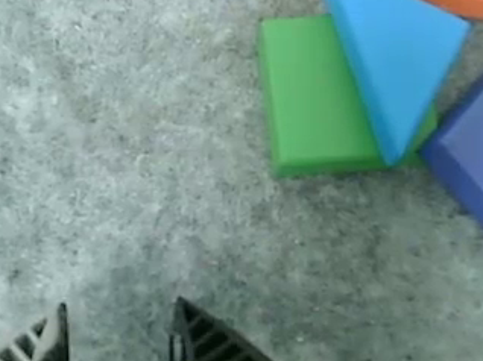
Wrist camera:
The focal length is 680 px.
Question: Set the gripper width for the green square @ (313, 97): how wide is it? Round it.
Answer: roughly 2 centimeters

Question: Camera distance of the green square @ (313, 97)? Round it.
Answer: roughly 14 centimeters

